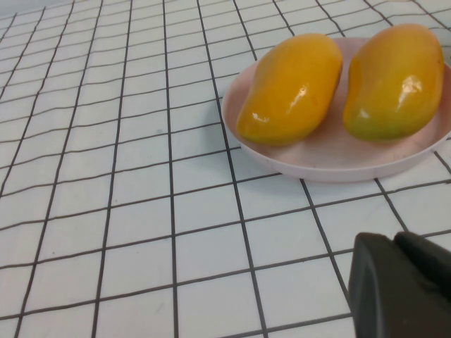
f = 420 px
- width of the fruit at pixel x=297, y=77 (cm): 6
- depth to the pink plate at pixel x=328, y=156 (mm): 316
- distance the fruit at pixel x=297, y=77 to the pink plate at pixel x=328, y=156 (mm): 63
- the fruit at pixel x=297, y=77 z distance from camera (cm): 30
